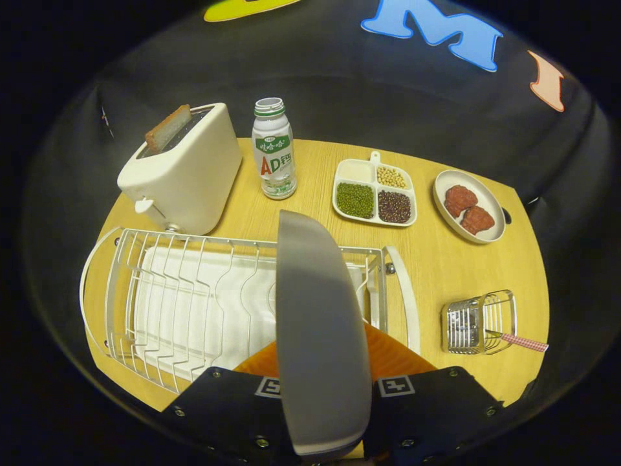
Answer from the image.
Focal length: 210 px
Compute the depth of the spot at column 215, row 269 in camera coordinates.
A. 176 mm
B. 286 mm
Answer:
B. 286 mm
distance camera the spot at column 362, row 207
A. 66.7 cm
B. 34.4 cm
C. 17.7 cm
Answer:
B. 34.4 cm
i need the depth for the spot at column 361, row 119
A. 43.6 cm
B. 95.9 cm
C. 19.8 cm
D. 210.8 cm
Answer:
A. 43.6 cm
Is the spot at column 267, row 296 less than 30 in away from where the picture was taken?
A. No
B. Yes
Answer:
B. Yes
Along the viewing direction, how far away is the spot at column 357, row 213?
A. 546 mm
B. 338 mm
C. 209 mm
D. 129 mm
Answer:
B. 338 mm
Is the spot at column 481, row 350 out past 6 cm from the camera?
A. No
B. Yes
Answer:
B. Yes
